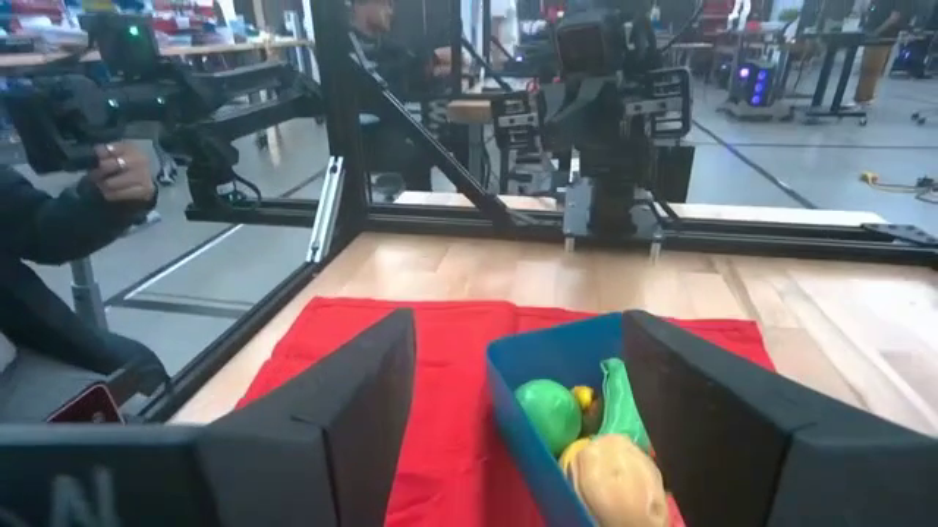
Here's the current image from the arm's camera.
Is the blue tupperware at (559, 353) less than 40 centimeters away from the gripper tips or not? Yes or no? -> yes
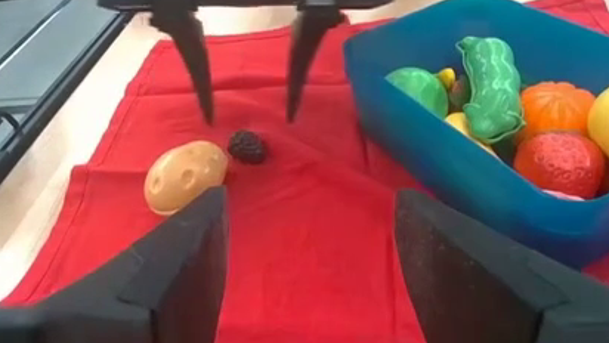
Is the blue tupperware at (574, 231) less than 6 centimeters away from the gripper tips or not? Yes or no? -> no
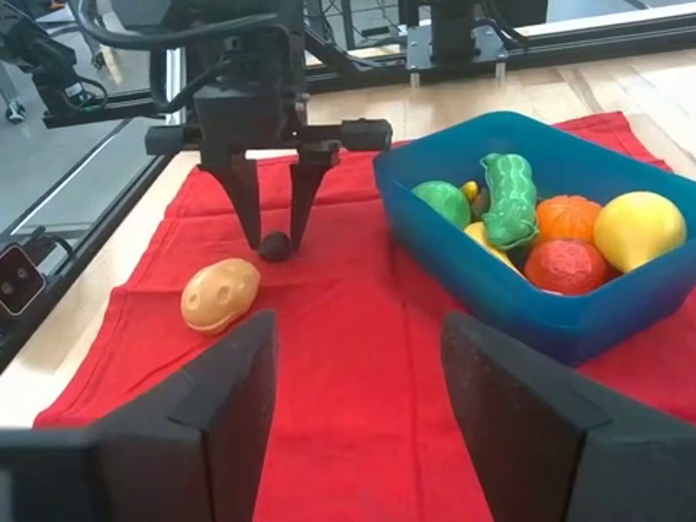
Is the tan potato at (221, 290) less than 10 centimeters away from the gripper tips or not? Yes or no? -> no
